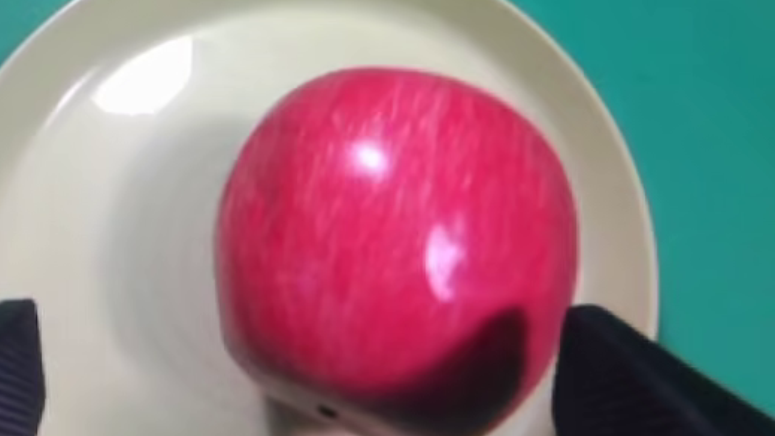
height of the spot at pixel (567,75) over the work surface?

0.018 meters

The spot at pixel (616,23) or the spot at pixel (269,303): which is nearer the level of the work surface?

The spot at pixel (616,23)

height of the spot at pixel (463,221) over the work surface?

0.097 meters

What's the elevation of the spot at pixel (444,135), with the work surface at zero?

0.097 meters

